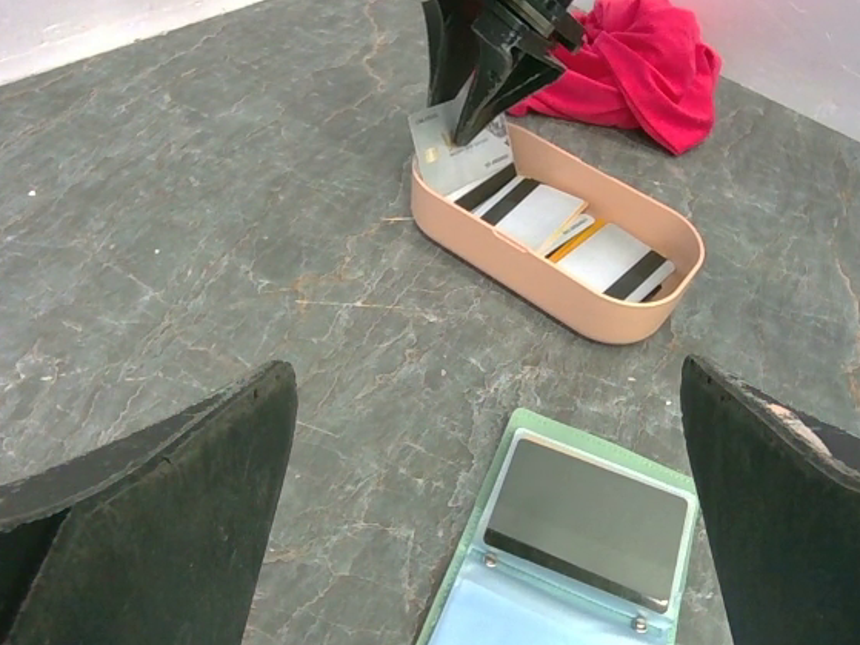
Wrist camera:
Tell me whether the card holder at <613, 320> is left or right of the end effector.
right
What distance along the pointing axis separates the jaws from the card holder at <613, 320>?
about 14.8 cm
